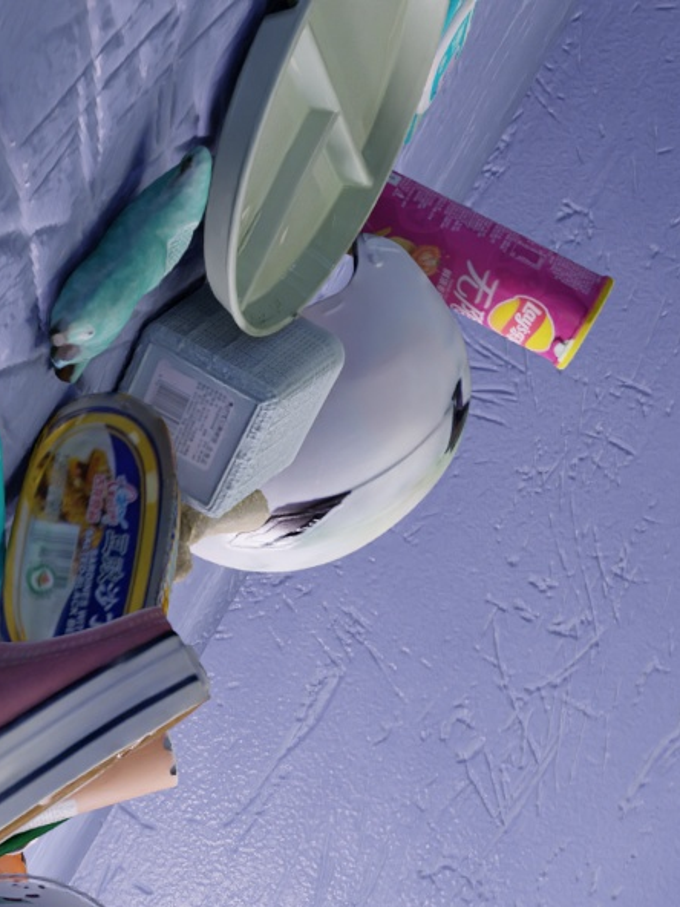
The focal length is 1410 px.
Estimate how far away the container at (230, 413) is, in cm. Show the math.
Opposite edges: (304, 318), (202, 513)
True size parallel to the image plane ≈ 11.7 cm
Size in the image = √((304 − 202)² + (513 − 318)²) = 220 px
Distance from the camera = focal length × true size ÷ size in the image = 1410 × 11.7 ÷ 220 = 75.0 cm
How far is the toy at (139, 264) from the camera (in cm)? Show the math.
Opposite edges: (211, 161), (50, 358)
True size parallel to the image plane ≈ 9.9 cm
Size in the image = √((211 − 50)² + (358 − 161)²) = 254 px
Distance from the camera = focal length × true size ÷ size in the image = 1410 × 9.9 ÷ 254 = 55.0 cm
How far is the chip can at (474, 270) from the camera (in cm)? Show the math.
Opposite edges: (369, 215), (591, 327)
True size parallel to the image plane ≈ 17.8 cm
Size in the image = √((591 − 369)² + (327 − 215)²) = 249 px
Distance from the camera = focal length × true size ÷ size in the image = 1410 × 17.8 ÷ 249 = 100.8 cm
